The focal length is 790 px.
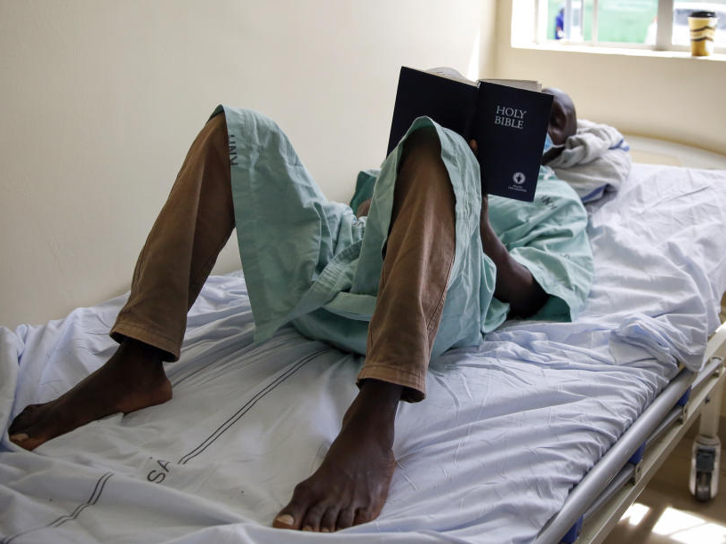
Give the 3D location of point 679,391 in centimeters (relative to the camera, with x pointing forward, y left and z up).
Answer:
(143, -58, -22)

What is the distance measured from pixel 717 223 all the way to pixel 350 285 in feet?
3.43

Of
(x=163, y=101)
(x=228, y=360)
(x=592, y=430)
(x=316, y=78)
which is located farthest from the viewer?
(x=316, y=78)

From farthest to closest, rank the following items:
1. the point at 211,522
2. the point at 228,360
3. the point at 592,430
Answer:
1. the point at 228,360
2. the point at 592,430
3. the point at 211,522

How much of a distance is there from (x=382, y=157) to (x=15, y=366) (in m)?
1.39

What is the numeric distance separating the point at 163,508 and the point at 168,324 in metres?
0.33

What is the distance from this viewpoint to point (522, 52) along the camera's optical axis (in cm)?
259

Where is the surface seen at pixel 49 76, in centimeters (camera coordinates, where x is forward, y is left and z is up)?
(153, 61, 38)

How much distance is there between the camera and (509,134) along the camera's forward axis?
4.34 feet

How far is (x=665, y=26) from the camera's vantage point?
2393 mm

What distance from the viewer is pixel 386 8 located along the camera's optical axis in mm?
2255

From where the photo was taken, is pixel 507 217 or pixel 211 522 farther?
pixel 507 217

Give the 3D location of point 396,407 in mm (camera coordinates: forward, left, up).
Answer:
(1089, -46, -188)

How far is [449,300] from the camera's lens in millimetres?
1280

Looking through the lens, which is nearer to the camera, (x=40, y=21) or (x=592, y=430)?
(x=592, y=430)

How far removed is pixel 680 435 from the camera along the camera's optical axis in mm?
1536

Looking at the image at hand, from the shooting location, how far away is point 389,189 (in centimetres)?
122

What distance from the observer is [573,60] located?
2476mm

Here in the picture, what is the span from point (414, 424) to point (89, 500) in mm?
466

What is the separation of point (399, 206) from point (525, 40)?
1.72 meters

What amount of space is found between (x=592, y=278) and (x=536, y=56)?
1141mm

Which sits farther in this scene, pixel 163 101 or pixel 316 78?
pixel 316 78

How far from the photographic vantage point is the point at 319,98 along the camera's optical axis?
213 cm
